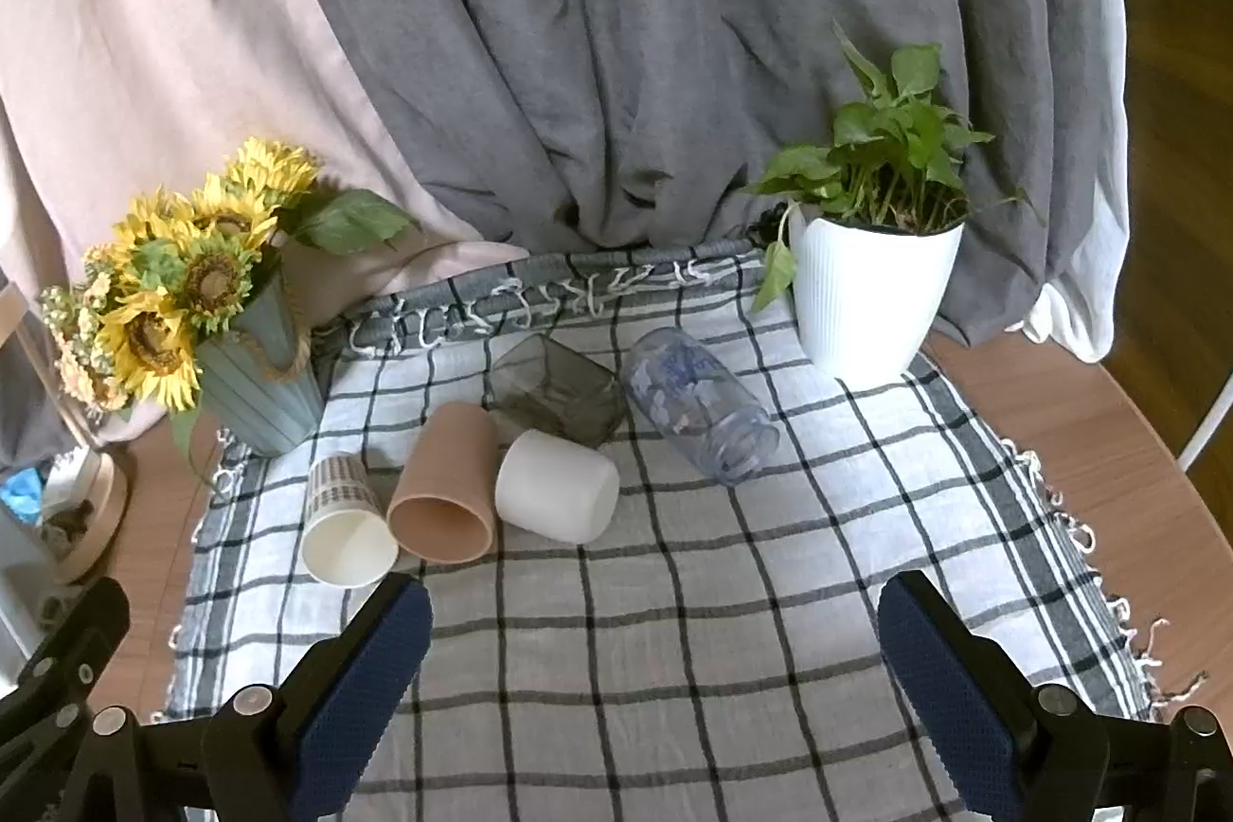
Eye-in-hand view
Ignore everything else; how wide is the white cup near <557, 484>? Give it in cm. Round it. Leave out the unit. 8
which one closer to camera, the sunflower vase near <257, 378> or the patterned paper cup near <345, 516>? patterned paper cup
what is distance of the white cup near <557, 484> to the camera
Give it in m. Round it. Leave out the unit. 0.37
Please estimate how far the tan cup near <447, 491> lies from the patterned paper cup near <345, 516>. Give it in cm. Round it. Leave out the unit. 8
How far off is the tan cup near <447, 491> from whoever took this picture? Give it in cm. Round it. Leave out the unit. 36
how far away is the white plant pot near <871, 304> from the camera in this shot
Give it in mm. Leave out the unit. 410
